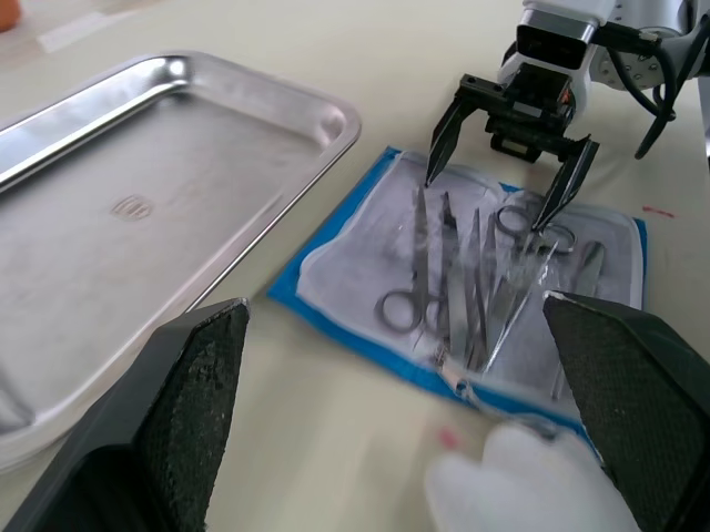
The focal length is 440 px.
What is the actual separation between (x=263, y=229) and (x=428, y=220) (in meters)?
0.107

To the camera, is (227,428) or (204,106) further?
(204,106)

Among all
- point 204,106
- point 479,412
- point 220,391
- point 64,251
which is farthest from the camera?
point 204,106

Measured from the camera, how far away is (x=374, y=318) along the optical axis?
227 mm

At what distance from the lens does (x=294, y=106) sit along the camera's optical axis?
0.339 meters

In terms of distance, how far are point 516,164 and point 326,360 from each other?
0.689ft

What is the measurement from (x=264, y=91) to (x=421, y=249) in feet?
0.636

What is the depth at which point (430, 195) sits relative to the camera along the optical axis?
0.970 feet

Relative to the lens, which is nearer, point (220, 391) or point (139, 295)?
point (220, 391)

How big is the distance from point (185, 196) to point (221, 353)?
0.772 feet

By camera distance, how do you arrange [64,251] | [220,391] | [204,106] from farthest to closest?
[204,106] > [64,251] > [220,391]

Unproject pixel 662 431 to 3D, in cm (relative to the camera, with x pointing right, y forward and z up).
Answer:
(4.5, 6.3, -2.4)

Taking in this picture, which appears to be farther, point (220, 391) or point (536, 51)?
point (536, 51)

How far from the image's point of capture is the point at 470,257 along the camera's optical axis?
0.849 feet

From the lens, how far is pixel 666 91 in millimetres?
277

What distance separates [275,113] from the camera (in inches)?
13.82

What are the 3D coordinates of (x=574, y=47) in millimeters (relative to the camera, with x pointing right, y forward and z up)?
(130, 256, 130)

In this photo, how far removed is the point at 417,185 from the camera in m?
0.302

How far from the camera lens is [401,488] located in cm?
17.7

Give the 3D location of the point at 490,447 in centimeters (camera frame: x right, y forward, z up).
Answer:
(5.7, 18.4, -7.7)

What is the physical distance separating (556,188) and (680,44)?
0.126 m

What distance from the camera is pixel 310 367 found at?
0.696 feet

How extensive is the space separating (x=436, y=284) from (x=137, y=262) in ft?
0.570
